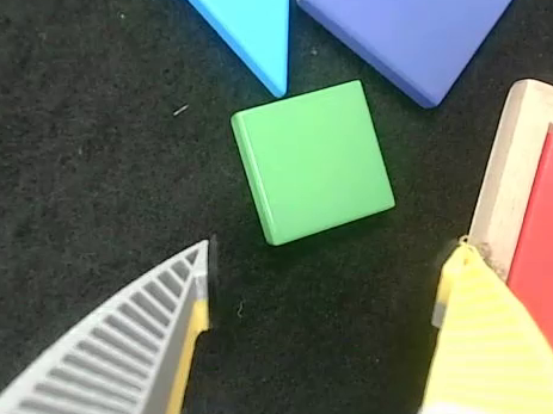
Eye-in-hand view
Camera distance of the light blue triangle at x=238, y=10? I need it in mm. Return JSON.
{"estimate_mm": 133}
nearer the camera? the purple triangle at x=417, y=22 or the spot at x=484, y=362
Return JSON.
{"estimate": "spot at x=484, y=362"}
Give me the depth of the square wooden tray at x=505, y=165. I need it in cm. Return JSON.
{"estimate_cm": 15.5}
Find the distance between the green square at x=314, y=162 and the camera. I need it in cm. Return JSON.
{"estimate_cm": 14.0}
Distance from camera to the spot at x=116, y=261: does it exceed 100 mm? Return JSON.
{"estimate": true}
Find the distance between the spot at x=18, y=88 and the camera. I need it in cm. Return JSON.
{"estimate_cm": 13.1}
